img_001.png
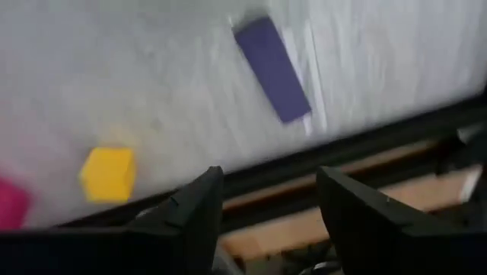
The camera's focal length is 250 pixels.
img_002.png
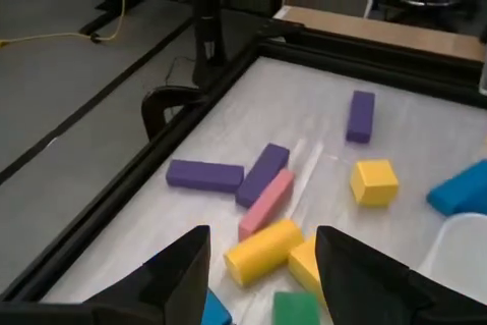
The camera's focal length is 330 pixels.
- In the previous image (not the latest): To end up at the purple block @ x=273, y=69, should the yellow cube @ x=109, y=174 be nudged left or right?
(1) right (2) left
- (1) right
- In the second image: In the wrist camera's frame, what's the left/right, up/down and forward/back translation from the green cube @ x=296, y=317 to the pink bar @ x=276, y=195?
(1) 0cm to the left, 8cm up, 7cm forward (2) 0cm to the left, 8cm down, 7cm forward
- (1) 0cm to the left, 8cm up, 7cm forward
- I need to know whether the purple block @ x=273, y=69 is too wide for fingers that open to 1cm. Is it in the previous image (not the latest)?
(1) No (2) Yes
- (2) Yes
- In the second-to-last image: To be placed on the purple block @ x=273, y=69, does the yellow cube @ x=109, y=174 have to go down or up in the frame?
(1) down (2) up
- (2) up
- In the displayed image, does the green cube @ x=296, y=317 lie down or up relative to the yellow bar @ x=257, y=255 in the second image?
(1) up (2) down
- (2) down
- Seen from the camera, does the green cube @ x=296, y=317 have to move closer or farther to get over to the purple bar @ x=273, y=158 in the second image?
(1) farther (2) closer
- (1) farther
